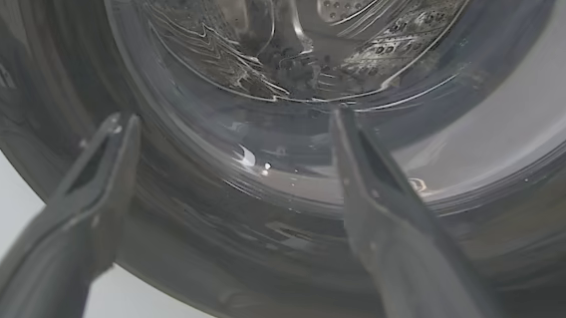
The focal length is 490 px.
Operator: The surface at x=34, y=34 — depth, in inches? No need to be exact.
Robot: 11
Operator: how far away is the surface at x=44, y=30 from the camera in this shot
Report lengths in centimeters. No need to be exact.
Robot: 28
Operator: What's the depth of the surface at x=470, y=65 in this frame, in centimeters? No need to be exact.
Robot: 39
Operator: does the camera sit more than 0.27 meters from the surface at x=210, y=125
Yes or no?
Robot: Yes
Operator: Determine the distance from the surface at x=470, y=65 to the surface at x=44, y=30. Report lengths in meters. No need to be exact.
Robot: 0.31
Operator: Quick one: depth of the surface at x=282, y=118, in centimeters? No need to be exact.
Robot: 41
